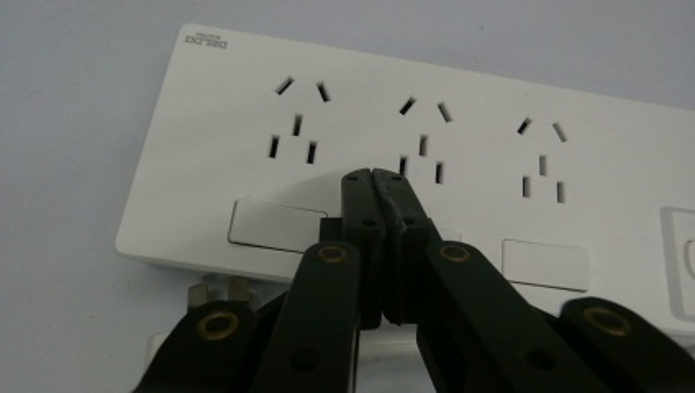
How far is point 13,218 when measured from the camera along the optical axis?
0.417 feet

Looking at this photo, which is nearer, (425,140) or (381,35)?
(425,140)

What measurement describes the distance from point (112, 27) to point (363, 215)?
146 mm

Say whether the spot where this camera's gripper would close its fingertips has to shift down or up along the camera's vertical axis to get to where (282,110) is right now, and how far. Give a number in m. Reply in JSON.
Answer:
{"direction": "up", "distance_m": 0.031}

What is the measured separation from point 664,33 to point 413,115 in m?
0.15

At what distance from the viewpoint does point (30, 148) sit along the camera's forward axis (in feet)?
0.44

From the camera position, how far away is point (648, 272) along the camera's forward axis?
11.8cm

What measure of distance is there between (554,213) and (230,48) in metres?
0.13

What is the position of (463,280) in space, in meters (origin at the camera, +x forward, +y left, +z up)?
(0.065, -0.021, -0.015)

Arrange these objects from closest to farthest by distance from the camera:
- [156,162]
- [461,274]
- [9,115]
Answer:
[461,274] → [156,162] → [9,115]

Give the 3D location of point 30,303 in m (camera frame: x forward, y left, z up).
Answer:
(0.120, 0.108, -0.037)

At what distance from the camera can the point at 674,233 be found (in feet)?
0.40

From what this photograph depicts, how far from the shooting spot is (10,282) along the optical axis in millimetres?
122

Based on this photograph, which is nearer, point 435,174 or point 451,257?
point 451,257

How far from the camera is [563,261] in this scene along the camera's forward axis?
0.12 meters

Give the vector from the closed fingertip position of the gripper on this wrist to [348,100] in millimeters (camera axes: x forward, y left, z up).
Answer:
(13, 10, 36)

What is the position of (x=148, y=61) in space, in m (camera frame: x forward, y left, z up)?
(0.148, 0.083, 0.057)

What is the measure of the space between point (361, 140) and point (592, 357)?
0.09 metres

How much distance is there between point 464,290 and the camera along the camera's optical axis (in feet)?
0.21

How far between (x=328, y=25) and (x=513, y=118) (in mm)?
90

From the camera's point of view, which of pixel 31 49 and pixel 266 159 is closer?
pixel 266 159

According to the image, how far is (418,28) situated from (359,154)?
83 millimetres

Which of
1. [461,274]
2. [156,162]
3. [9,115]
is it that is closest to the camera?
[461,274]

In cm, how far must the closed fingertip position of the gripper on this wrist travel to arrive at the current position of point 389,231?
3.1

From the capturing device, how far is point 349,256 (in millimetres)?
72

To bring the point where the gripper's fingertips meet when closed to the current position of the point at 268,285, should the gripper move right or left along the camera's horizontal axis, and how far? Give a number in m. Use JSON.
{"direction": "left", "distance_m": 0.037}

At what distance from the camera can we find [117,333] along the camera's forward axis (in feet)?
0.40
